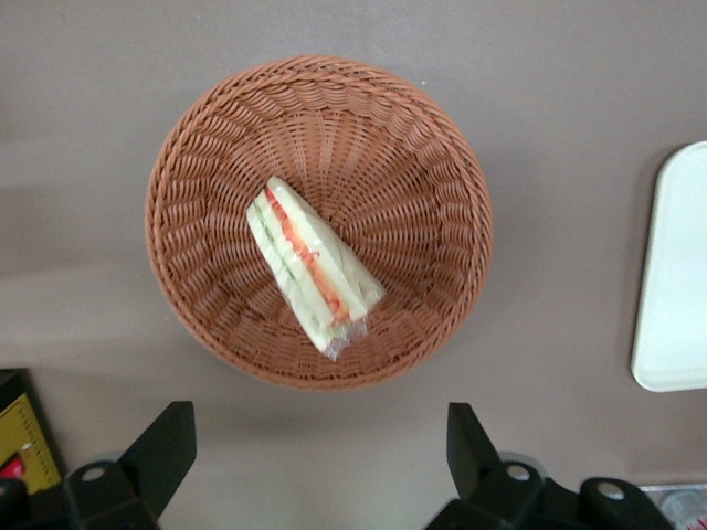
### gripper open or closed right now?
The gripper is open, with a wide gap between its two black fingers.

### Which lies at a shorter distance from the camera: the round reddish-brown basket at (442, 221) or the sandwich at (315, 268)?
sandwich

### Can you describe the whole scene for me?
A round woven basket sits on a plain grey surface with a wrapped sandwich inside it. A white tray-like item is partly visible at the right edge, and a black and yellow item is at the lower left. Two black gripper fingers come in from the bottom.

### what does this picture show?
It's a top-down view of a wrapped sandwich in a brown wicker basket on a grey surface, with black gripper fingers at the bottom.

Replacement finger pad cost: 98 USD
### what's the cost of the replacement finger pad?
The replacement finger pad costs 98 USD.

### Quick check: width of the round reddish-brown basket at (442, 221) (mm)? Just the number.
288

